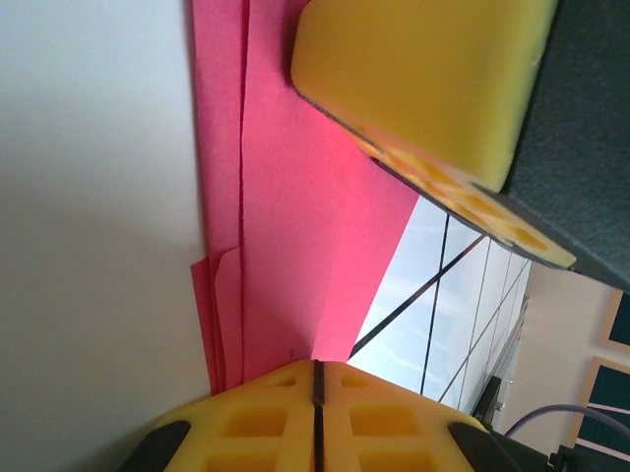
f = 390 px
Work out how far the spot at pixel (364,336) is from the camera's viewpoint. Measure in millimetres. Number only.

128

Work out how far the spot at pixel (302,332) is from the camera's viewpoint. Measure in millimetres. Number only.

92

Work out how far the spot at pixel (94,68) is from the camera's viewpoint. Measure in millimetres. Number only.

46

